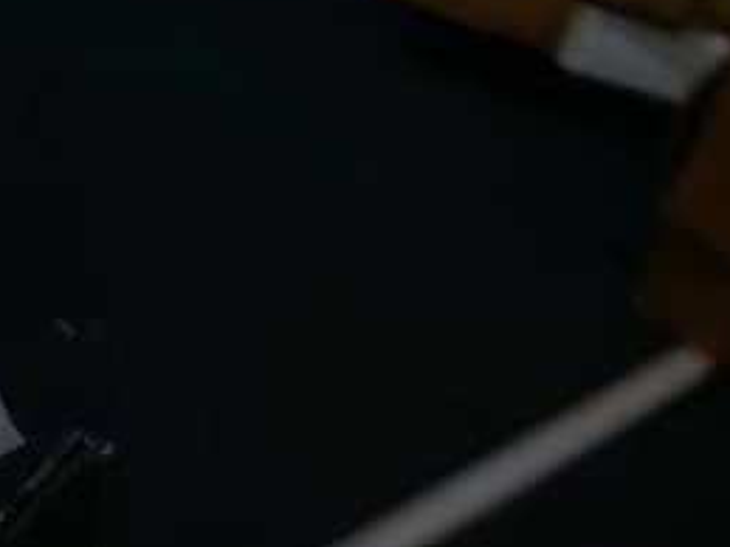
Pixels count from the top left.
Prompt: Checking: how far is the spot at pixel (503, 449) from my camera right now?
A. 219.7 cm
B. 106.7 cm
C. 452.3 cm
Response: B.

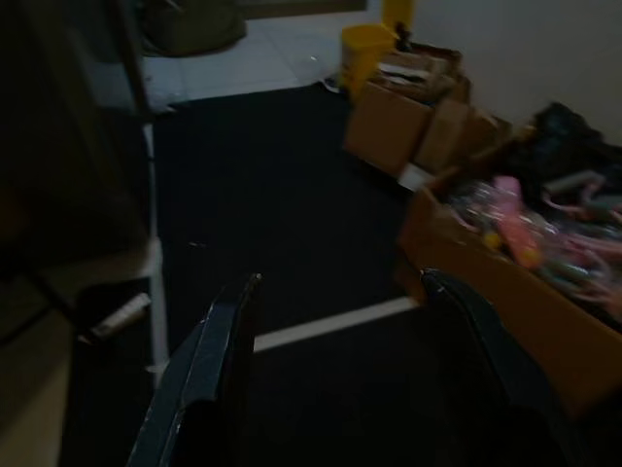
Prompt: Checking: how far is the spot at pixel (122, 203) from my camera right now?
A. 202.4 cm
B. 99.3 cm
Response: B.

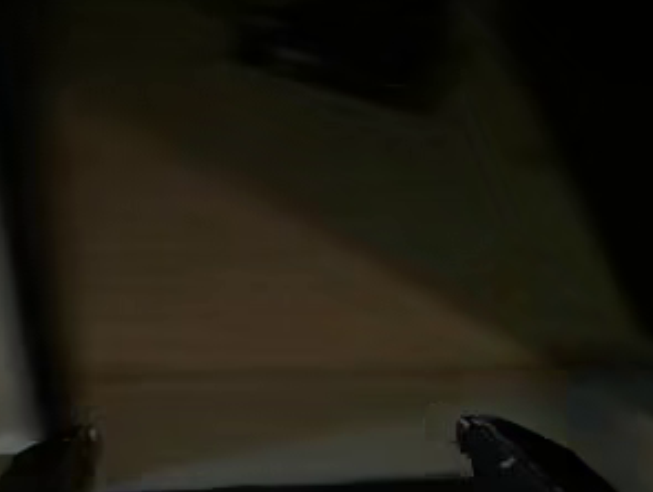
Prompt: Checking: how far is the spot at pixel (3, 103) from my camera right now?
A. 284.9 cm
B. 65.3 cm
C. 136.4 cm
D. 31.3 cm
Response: B.

